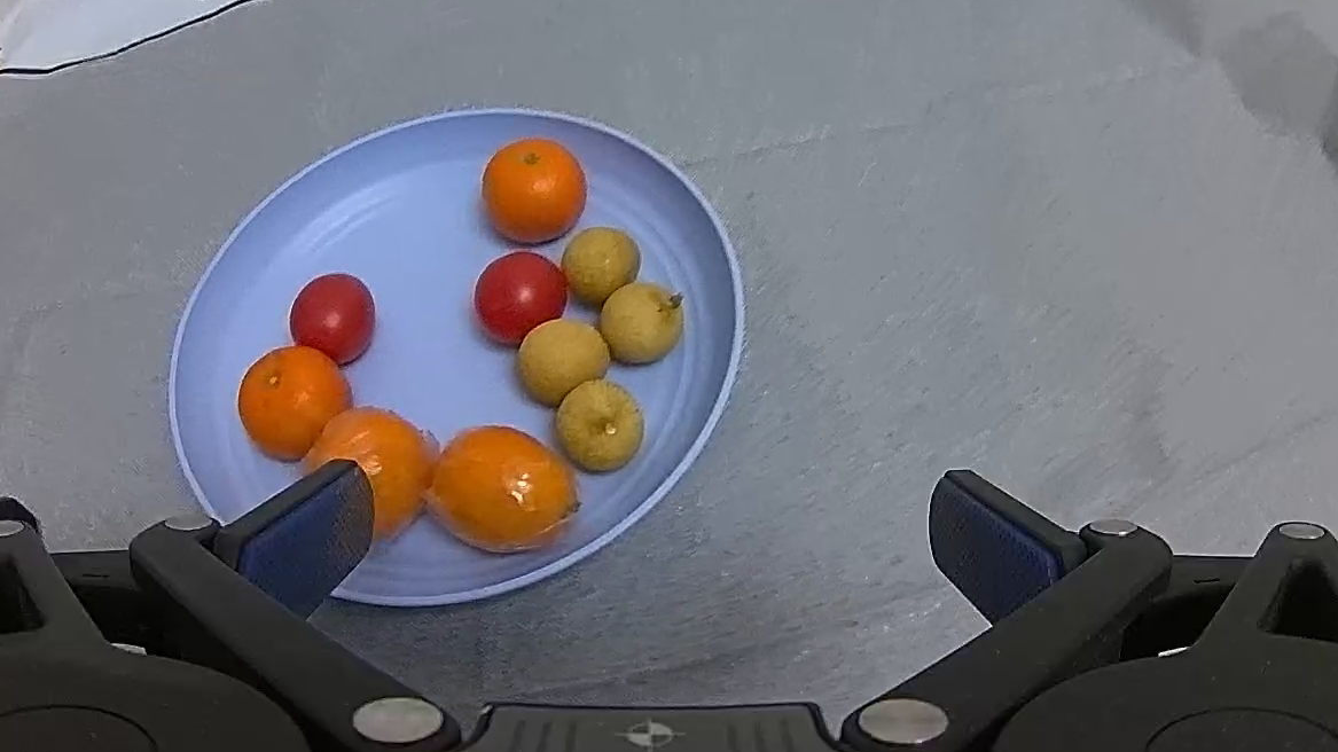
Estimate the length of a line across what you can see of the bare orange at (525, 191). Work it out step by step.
Real size: about 4.0 cm
Edge pixels: (480, 191), (587, 191)
Size in the image = 587 - 480 = 107 px
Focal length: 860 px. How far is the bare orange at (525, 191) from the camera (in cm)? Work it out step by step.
Distance = focal length * real size / size in the image = 860 * 4.0 / 107 = 32.1 cm
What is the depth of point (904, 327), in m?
0.29
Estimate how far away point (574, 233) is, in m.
0.32
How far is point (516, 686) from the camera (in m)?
0.22
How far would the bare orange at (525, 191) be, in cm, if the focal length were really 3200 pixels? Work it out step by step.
Distance = focal length * real size / size in the image = 3200 * 4.0 / 107 = 119.6 cm
